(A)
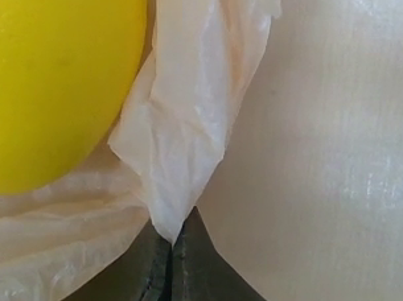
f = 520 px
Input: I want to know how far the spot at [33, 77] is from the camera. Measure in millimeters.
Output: 102
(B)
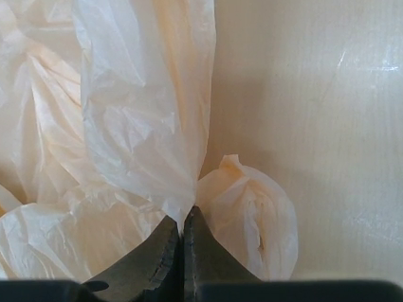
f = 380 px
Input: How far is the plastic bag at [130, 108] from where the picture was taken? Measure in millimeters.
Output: 146
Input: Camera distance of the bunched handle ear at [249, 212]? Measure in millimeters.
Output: 147
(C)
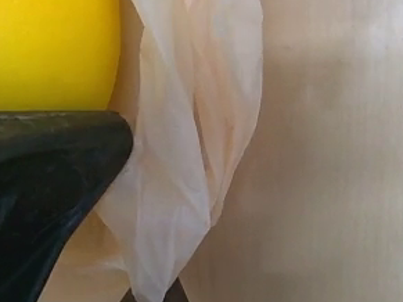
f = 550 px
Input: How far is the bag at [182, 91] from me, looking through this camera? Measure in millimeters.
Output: 122
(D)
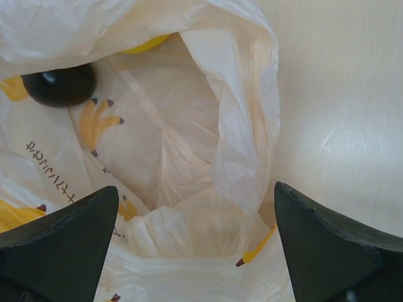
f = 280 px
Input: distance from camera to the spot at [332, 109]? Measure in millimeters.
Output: 246
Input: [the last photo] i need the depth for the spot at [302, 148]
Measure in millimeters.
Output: 251
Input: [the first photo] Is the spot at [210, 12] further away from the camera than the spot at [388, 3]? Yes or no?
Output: No.
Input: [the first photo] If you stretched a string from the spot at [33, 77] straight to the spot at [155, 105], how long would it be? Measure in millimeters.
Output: 34
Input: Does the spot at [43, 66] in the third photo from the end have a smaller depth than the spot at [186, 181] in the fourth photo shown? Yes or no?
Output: Yes.
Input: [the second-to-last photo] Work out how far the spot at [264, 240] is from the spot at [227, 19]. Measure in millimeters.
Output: 58
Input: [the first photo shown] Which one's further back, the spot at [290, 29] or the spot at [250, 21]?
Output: spot at [290, 29]
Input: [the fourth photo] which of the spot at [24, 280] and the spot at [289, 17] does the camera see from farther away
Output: spot at [289, 17]
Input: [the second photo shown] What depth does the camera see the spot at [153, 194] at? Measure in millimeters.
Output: 143
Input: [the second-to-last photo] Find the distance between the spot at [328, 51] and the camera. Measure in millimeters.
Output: 136
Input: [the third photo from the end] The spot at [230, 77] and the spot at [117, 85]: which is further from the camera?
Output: spot at [230, 77]
